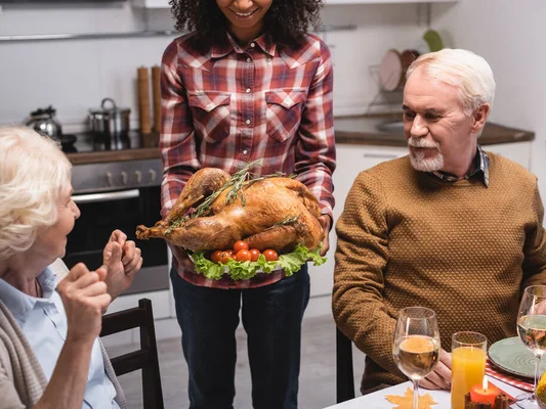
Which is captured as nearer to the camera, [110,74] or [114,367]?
[114,367]

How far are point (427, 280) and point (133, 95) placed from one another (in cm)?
243

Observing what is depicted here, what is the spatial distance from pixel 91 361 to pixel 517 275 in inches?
43.1

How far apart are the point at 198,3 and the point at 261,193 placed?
0.68m

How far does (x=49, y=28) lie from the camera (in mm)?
3928

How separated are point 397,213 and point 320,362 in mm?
1719

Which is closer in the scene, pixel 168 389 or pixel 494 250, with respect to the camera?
pixel 494 250

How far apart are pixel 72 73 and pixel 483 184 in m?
2.45

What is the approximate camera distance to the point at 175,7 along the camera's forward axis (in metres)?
2.40

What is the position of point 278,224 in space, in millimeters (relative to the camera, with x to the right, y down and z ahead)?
(11, 44, 1857)

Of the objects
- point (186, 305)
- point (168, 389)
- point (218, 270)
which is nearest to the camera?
point (218, 270)

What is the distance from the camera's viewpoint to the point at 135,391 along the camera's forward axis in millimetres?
3390

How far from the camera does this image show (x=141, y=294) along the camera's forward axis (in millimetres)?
3786

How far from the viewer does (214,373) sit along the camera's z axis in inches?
92.0

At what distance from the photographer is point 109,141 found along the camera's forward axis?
3.81 metres

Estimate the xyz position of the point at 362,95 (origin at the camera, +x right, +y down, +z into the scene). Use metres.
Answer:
(0.48, -0.59, 4.54)

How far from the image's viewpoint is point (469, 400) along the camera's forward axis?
148 centimetres

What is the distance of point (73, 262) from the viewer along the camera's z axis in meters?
3.60

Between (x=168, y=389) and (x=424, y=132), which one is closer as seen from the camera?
(x=424, y=132)

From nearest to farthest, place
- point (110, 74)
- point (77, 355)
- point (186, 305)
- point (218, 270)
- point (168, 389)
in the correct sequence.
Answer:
point (77, 355), point (218, 270), point (186, 305), point (168, 389), point (110, 74)

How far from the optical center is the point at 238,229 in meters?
1.86

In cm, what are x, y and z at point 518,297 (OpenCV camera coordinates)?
(63, 24, 215)

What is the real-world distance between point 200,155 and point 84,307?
3.43 feet
